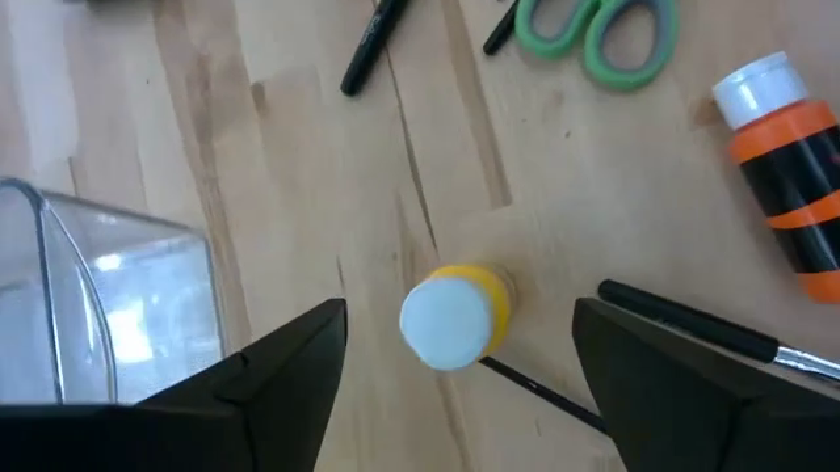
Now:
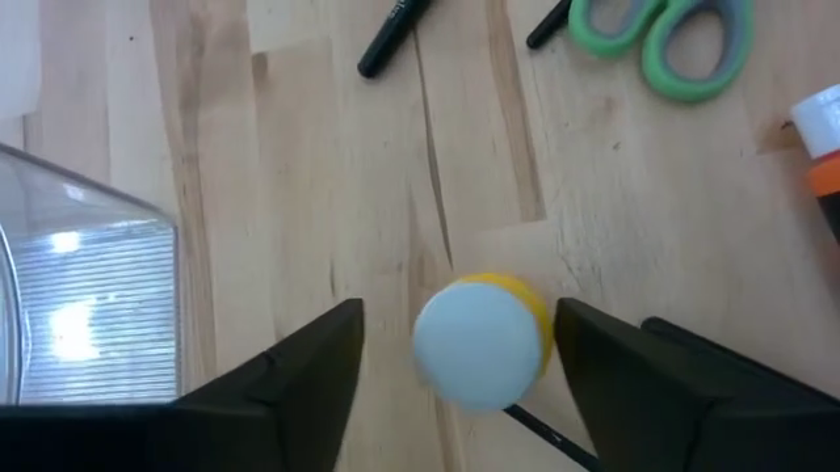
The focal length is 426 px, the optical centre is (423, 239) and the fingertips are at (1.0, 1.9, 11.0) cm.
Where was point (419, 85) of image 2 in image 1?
[394, 96]
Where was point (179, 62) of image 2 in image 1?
[190, 98]
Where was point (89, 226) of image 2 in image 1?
[136, 246]
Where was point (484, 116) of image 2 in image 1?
[453, 118]
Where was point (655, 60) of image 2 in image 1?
[594, 56]
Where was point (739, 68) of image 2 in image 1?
[668, 56]
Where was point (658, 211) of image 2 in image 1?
[606, 188]
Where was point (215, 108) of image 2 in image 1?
[226, 135]
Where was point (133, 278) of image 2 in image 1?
[175, 286]
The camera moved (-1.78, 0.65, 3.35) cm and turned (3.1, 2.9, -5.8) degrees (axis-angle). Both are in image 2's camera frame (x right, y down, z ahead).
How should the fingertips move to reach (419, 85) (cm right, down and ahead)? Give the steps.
Match in image 1: (394, 96)
Lens distortion: small
Corrected for the turn = (394, 96) rotated by (-3.1, -2.9, 5.8) degrees = (386, 117)
Shift in x = 386 − 419 = -33 px
Pixels from centre = 386 − 423 = -37 px
Depth = (focal length × move right − pixels from centre × move ahead) ÷ shift = (426 × (-1.78) − (-37) × 3.35) ÷ (-33) = (-758.28 − (-123.95)) ÷ (-33) = -634.33 ÷ (-33) = 19.2 cm
Right of the camera = (x − centre x) × depth ÷ focal length = (419 − 423) × 19.2 ÷ 426 = -0.2 cm
Down from the camera = (y − centre y) × depth ÷ focal length = (85 − 239) × 19.2 ÷ 426 = -6.9 cm
Offset = (right, down, depth) − fingertips = (-0.2, -6.9, 19.2) − (1.0, 1.9, 11.0) = (-1.2, -8.8, 8.2) cm
If I closed now, would that point be between the fingertips? no
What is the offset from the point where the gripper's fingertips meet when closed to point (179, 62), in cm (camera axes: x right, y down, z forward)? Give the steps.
Match in image 1: (190, 98)
Lens distortion: small
Corrected for the turn = (190, 98) rotated by (-3.1, -2.9, 5.8) degrees = (180, 96)
Shift in y = 96 − 62 = 34 px
Pixels from centre = 96 − 239 = -143 px
Depth = (focal length × move down − pixels from centre × move ahead) ÷ shift = (426 × 0.65 − (-143) × 3.35) ÷ 34 = (276.9 − (-479.05)) ÷ 34 = 755.95 ÷ 34 = 22.2 cm
Right of the camera ≈ -12.9 cm
Down from the camera ≈ -9.4 cm
Offset = (right, down, depth) − fingertips = (-12.9, -9.4, 22.2) − (1.0, 1.9, 11.0) = (-13.9, -11.3, 11.2) cm
If I closed now, would that point be between the fingertips? no
